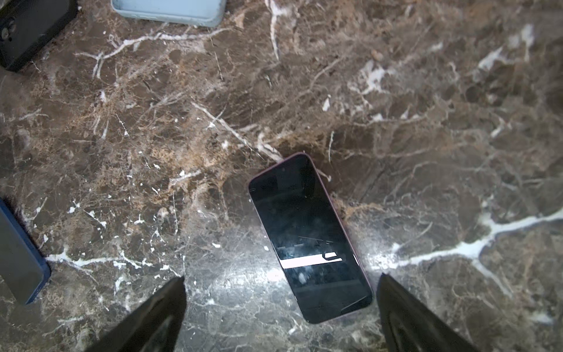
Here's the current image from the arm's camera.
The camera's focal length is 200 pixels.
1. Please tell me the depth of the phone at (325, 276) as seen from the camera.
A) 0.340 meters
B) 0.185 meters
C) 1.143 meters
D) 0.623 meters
B
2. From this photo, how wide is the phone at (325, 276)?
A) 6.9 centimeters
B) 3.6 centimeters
A
